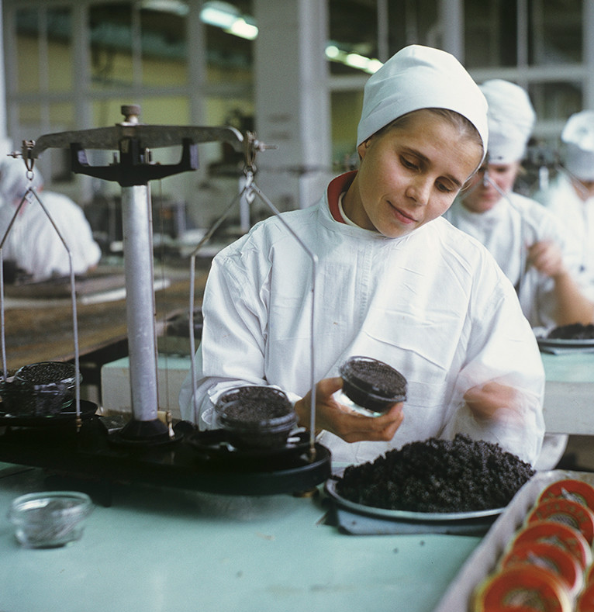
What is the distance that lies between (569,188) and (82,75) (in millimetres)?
6506

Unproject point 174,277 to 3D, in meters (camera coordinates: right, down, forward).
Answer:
(-0.38, -0.09, 2.44)

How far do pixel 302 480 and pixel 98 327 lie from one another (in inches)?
68.0

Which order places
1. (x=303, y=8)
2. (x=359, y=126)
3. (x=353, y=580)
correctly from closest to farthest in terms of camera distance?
(x=353, y=580) → (x=359, y=126) → (x=303, y=8)

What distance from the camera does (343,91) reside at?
26.7ft

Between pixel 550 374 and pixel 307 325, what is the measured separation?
0.87m

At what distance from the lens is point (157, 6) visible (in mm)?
8660

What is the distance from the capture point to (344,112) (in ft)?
26.6

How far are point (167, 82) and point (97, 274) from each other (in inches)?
229

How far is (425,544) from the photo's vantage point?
94 cm

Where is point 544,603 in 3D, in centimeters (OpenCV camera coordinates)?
(22, 27, 72)

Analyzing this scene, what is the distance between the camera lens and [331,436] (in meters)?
1.32

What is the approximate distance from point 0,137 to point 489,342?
4.32m

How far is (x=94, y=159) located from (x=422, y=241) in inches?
23.4

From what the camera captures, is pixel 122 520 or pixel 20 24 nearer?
pixel 122 520

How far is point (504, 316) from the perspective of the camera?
1356mm

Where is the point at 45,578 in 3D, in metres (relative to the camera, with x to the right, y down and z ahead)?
(-0.27, 0.29, 0.87)

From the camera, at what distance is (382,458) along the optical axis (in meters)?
1.09

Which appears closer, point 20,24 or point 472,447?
point 472,447

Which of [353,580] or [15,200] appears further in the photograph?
[15,200]

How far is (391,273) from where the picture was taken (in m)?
1.37

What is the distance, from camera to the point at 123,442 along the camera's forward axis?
1.07 metres

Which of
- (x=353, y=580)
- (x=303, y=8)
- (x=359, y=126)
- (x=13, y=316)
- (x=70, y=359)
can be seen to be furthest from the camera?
(x=303, y=8)
